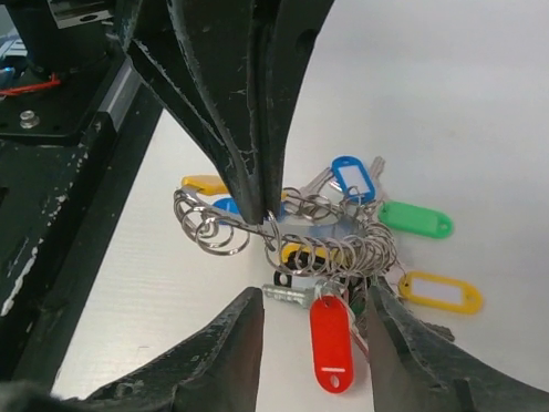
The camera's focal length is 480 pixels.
Suppose someone mistakenly exchanged the positions of the red tag at (334, 371) and the yellow tag at (438, 291). Would the yellow tag at (438, 291) end up on the right or left of the red tag at (334, 371) from this camera's view? left
If the wrist camera were aimed at the red tag at (334, 371), which way should it pan to aim at the yellow tag at (438, 291), left or right? right
